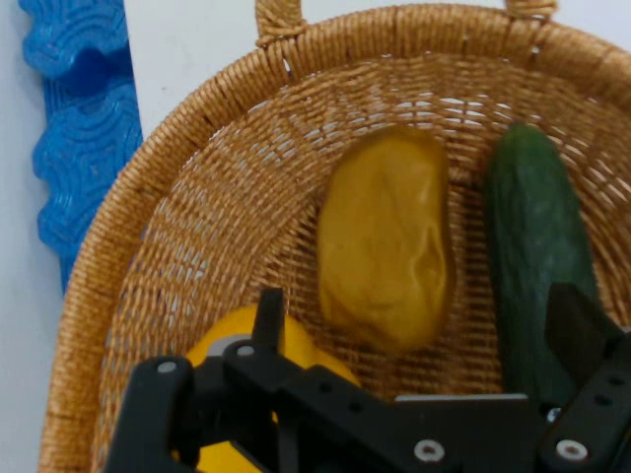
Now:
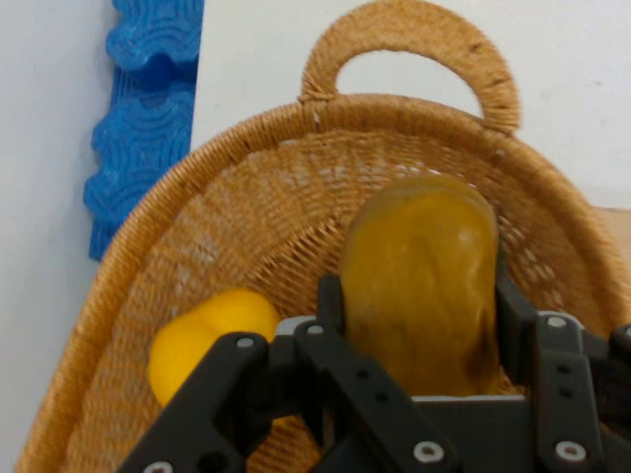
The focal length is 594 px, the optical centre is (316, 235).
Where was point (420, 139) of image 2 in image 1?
[424, 60]
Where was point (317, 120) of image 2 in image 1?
[289, 67]
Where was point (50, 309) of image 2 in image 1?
[36, 370]
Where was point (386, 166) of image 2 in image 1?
[386, 107]
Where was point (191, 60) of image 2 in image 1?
[123, 46]
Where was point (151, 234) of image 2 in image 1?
[116, 262]
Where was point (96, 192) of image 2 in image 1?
[51, 225]
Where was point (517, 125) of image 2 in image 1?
[555, 5]
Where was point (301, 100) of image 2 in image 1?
[261, 44]
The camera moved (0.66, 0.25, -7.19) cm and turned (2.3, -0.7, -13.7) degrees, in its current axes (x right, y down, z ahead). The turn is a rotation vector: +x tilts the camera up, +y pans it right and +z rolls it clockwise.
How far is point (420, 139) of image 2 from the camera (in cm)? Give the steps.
Same point in image 1: (424, 60)
Lens distortion: small
With the camera's turn undone = (424, 60) rotated by (-2.3, 0.7, 13.7) degrees = (466, 116)
Parallax in x = 466 - 420 = 46 px
Pixels from centre = 466 - 316 = 150 px
Depth = (focal length × move right - pixels from centre × move ahead) / parallax = (594 × 0.66 - 150 × (-7.19)) / 46 = (392.04 - (-1078.5)) / 46 = 1470.54 / 46 = 32.0 cm
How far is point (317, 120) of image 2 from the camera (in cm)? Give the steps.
Same point in image 1: (289, 67)
Lens distortion: small
With the camera's turn undone = (289, 67) rotated by (-2.3, 0.7, 13.7) degrees = (334, 92)
Parallax in y = 92 - 120 = -28 px
Pixels from centre = 92 - 235 = -143 px
Depth = (focal length × move down - pixels from centre × move ahead) / parallax = (594 × 0.25 - (-143) × (-7.19)) / (-28) = (148.5 - 1028.17) / (-28) = -879.67 / (-28) = 31.4 cm
